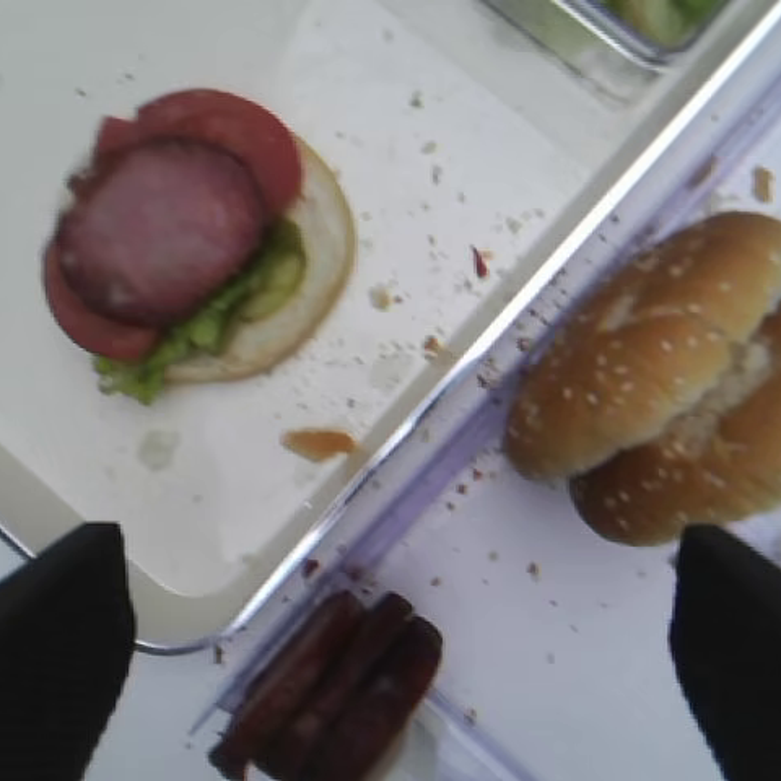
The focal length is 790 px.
1. 9 centimetres: is the meat patty at 165,220 wider than that? Write 1 for yes and 0 for no.
0
